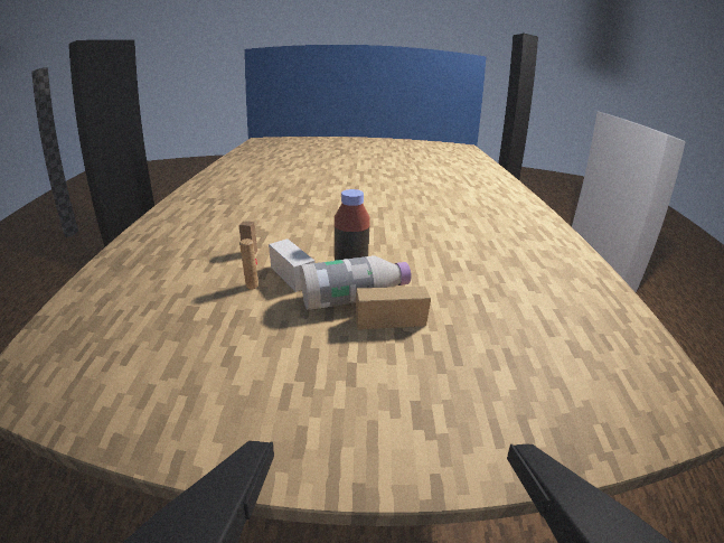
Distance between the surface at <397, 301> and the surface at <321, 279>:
9.2 cm
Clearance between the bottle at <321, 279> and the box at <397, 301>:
0.9 cm
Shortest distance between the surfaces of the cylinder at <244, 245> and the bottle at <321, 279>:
6.4 cm
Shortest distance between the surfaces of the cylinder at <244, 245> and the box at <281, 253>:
3.4 cm
